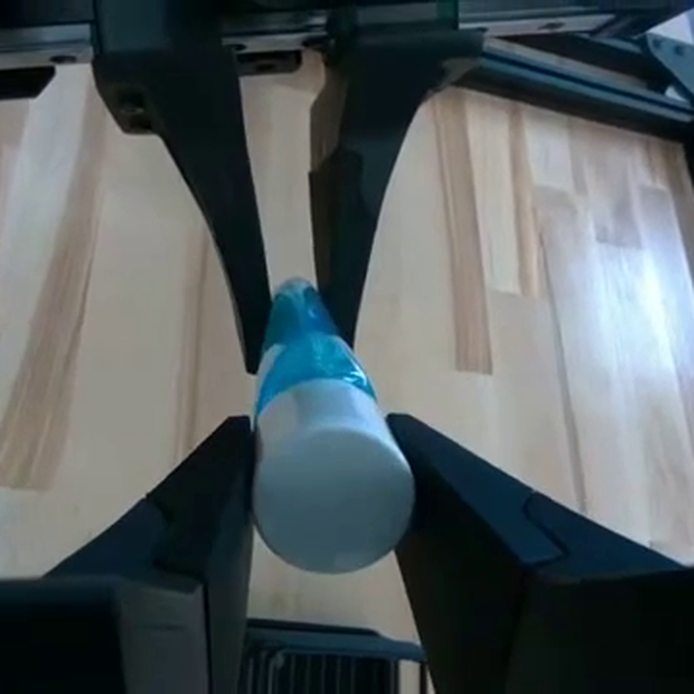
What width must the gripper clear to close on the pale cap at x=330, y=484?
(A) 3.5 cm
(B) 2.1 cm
B

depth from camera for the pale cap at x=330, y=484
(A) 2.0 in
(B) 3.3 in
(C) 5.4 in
B

